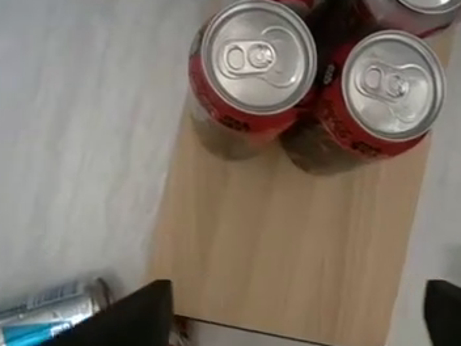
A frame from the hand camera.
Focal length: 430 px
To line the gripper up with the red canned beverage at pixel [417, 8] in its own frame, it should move 6.9 cm to the right and 8.4 cm up.
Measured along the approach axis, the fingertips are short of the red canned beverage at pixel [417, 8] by 13.6 cm.
